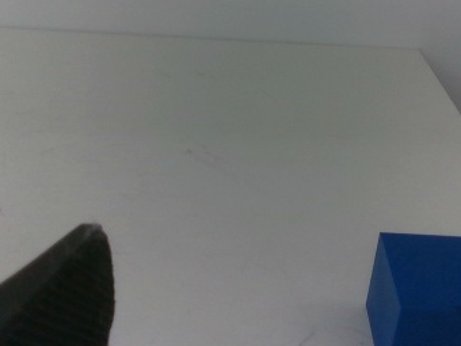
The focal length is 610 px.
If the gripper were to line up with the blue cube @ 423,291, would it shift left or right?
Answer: Right.
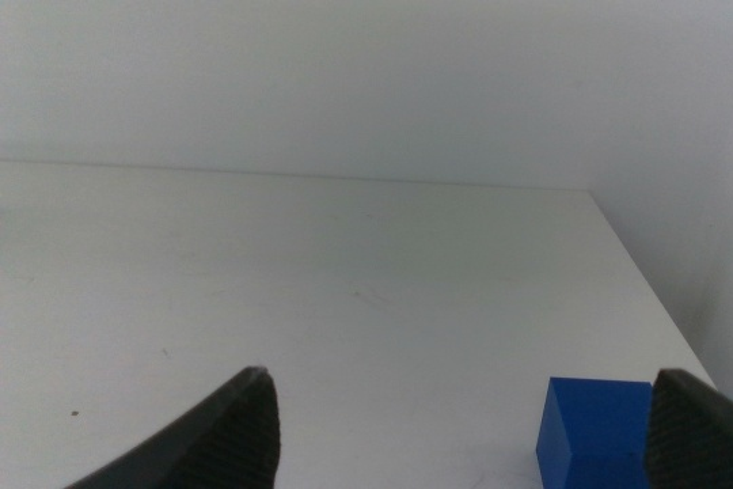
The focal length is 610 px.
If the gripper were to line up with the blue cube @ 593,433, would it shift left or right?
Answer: Right.
